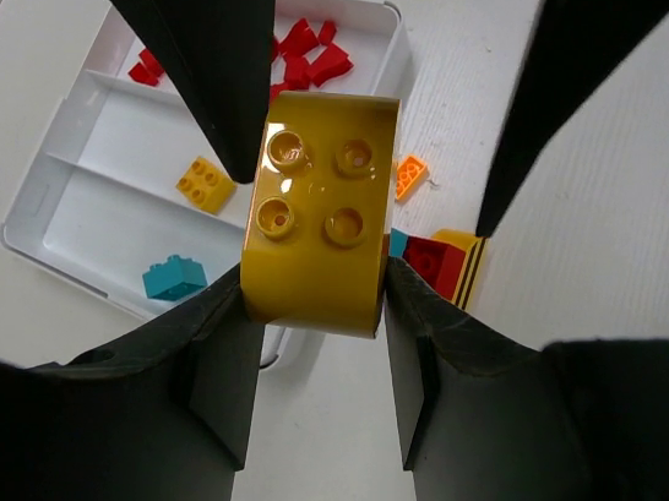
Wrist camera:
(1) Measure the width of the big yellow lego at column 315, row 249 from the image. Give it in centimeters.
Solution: 3.2
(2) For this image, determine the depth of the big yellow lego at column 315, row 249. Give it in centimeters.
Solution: 10.8
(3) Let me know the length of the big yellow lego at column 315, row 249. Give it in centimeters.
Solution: 5.7
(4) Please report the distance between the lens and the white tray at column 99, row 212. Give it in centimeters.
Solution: 40.9
